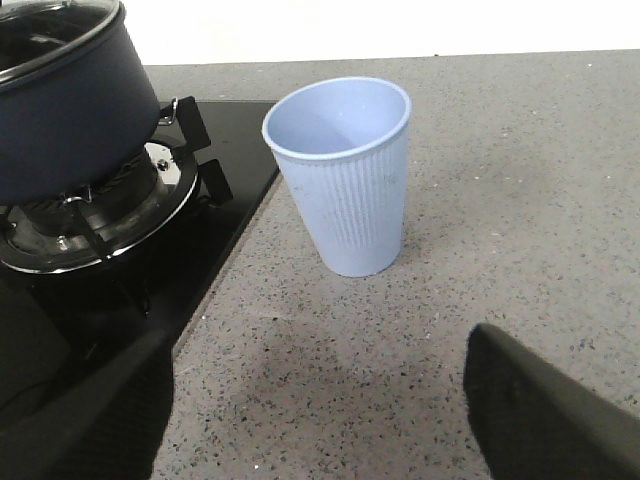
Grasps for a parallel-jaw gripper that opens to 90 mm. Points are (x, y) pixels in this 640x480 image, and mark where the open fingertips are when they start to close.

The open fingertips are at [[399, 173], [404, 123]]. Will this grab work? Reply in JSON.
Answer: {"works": false, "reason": "finger_hits_object"}

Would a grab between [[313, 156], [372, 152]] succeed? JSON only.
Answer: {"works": false, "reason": "misses"}

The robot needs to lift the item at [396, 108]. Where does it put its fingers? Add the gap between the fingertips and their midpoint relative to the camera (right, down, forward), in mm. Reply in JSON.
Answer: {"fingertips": [[268, 172], [419, 143]], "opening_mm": 90, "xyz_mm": [11, -42, 286]}

